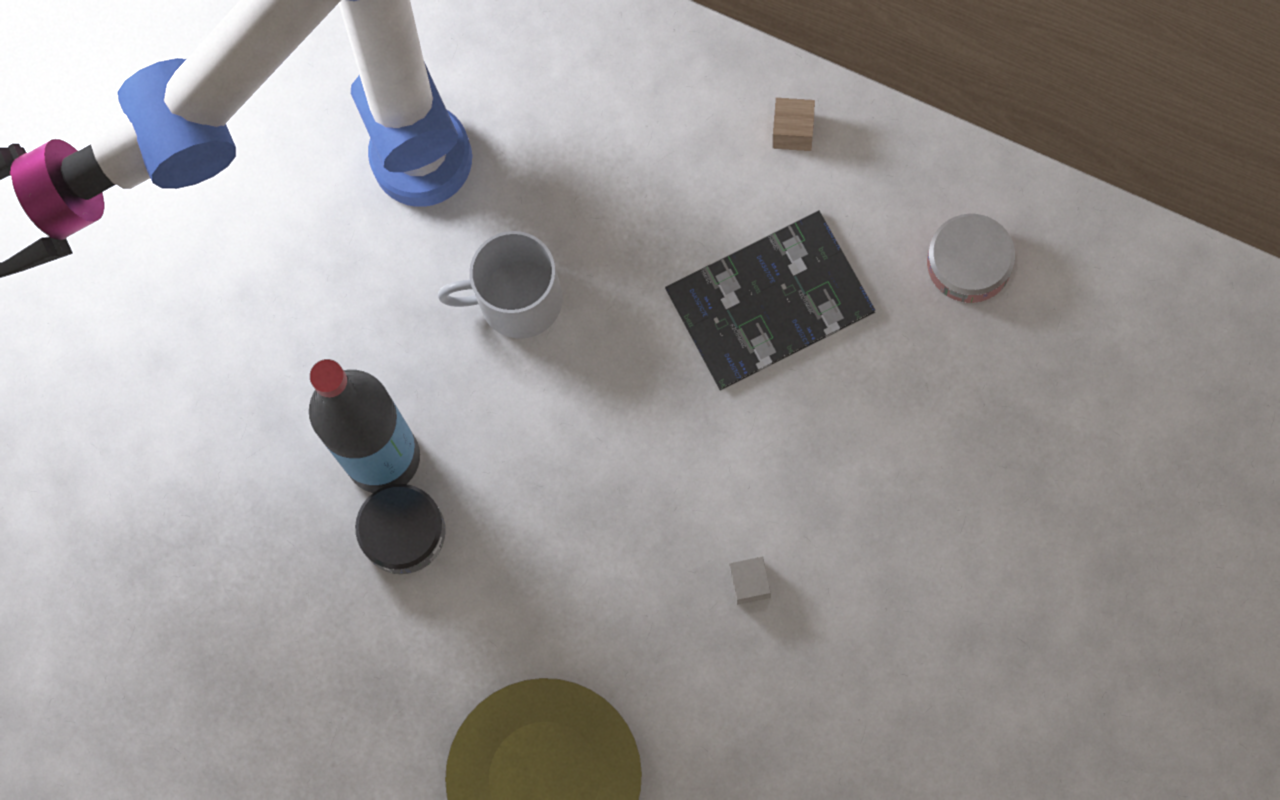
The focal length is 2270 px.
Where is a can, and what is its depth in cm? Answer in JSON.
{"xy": [400, 529], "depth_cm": 220.7}
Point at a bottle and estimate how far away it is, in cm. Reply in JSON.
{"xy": [361, 426], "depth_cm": 205.4}
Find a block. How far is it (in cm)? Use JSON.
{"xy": [750, 580], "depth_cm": 218.5}
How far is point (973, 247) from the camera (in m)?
2.251
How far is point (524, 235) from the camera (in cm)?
222.3
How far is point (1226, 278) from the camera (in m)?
2.266
